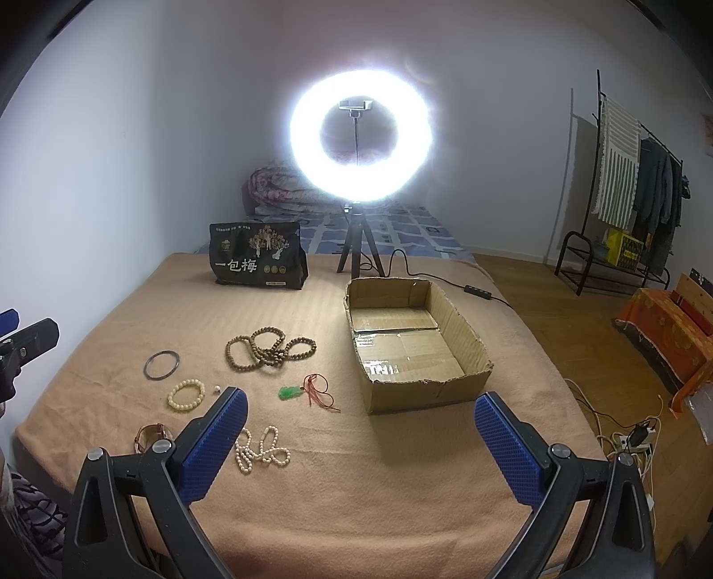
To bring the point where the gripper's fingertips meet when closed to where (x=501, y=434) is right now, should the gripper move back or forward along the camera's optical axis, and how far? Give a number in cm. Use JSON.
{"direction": "back", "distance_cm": 5.0}

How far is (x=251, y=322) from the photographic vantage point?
48.6 cm

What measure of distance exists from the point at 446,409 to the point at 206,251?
2.975 ft

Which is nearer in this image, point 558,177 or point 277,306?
point 277,306

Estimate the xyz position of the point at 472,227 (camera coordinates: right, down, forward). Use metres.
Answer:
(0.833, -0.603, 1.826)

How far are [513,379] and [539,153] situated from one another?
1.985 meters

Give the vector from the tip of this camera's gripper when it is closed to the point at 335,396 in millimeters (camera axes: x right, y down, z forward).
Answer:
(-32, 80, 225)

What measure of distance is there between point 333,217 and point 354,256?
2.468ft

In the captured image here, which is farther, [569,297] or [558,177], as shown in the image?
[558,177]

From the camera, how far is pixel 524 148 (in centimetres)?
145.6

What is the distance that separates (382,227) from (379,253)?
0.325m

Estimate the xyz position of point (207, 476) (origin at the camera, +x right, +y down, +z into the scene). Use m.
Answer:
(-0.048, 0.053, 0.066)

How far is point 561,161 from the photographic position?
1.453m

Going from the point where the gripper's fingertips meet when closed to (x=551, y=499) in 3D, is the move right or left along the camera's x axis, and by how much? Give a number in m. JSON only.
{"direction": "right", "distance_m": 0.047}

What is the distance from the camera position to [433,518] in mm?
211

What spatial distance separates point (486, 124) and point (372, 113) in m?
1.545

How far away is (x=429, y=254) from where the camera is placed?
87.0cm

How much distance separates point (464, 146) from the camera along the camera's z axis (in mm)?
1505

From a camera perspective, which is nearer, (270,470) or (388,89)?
(270,470)

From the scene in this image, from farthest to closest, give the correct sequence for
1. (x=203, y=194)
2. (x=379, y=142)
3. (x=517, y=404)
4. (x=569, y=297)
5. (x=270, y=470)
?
(x=569, y=297)
(x=203, y=194)
(x=379, y=142)
(x=517, y=404)
(x=270, y=470)

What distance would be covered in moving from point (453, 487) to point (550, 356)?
3.295 ft

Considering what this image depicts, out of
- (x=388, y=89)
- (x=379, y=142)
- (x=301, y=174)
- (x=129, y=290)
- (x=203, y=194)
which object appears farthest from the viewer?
(x=301, y=174)

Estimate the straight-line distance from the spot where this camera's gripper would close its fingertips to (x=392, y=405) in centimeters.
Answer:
20.7

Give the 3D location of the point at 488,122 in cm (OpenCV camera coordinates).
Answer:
(87.8, -127.1, 138.8)

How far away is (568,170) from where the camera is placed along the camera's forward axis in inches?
58.29

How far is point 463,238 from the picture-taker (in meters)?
1.875

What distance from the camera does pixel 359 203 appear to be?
55.9 cm
